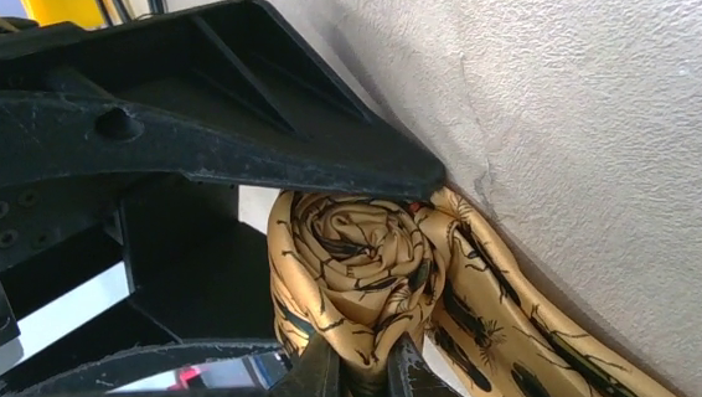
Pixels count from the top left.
- What's the distance to the point at (476, 55) from the camera position?
- 122mm
- camera to the point at (187, 135) longer than camera to the point at (337, 102)?
- No
- Is the point at (186, 138) less than 80mm away from where the picture was taken?
- No
- Based on this photo, what's the distance between the point at (393, 302) and the point at (187, 135)?
- 63mm
- Tell me how far into the scene the point at (417, 313) sits, measured from the camera.
- 137mm
- Judge whether the point at (434, 62) lies more than 55mm away from the camera.
- Yes
- What is the depth value of the point at (393, 302)?
- 134mm
